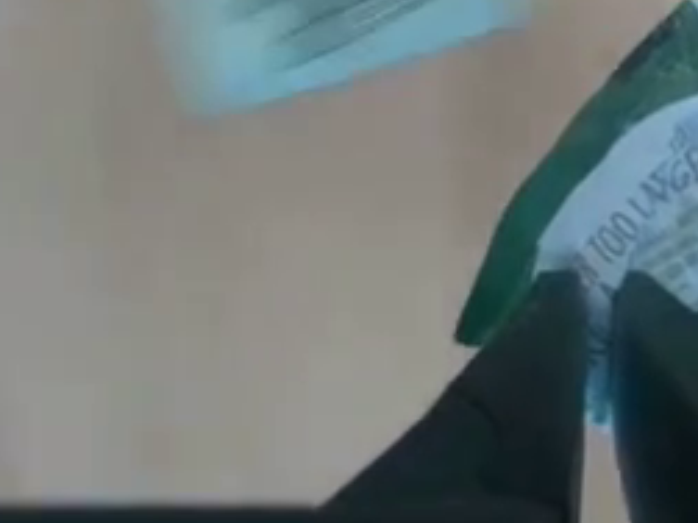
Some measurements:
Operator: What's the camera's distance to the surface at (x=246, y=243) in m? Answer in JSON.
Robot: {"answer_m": 0.17}
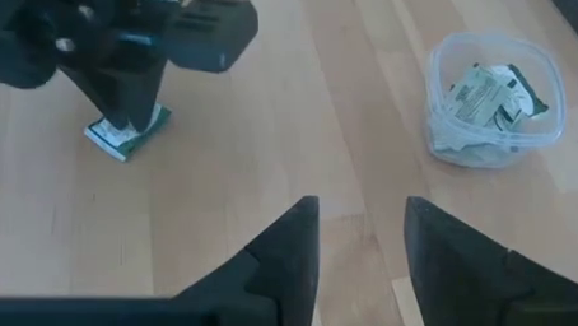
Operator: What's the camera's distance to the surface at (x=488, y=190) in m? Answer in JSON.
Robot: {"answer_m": 0.28}
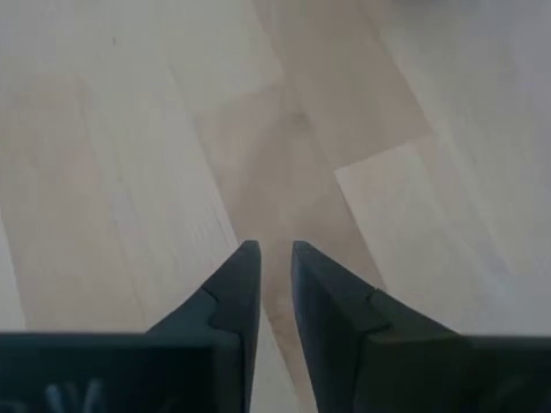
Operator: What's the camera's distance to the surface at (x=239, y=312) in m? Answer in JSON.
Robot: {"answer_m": 0.06}
